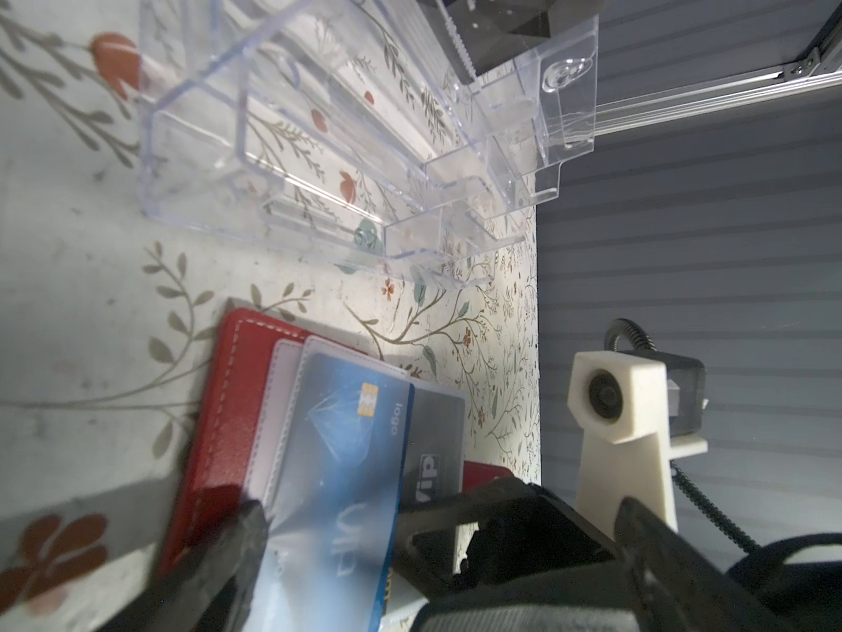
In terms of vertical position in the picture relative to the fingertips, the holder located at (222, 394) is further up.
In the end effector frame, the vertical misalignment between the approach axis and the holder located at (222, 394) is 3.3 cm up.
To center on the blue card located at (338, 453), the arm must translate left.
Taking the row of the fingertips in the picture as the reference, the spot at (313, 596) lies below it.
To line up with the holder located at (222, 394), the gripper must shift left.
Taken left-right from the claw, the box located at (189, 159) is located 6.2 cm left.
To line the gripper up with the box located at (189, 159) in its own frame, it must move 8.1 cm up.
